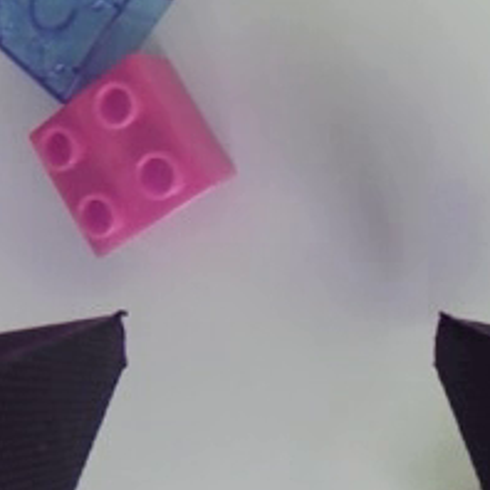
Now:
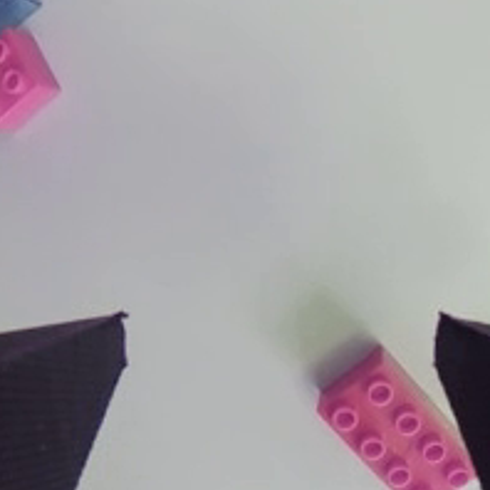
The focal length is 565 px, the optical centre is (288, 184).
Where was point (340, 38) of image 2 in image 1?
out of view
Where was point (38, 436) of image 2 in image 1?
on the gripper
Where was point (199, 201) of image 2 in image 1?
[325, 268]
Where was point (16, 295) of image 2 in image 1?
out of view
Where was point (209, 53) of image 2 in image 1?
[385, 15]
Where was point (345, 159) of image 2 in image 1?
out of view
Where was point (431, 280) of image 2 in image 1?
out of view
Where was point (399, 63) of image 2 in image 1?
out of view
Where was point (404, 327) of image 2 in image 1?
out of view
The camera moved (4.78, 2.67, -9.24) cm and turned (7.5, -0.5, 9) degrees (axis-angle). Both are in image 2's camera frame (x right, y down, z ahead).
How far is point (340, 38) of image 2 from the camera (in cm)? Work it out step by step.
Match in image 1: out of view, so can't triangulate
Depth by eye ~ 20.5 cm
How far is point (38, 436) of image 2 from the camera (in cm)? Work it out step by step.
Match in image 1: it moves with the camera, so can't triangulate
Depth by eye ~ 7.5 cm
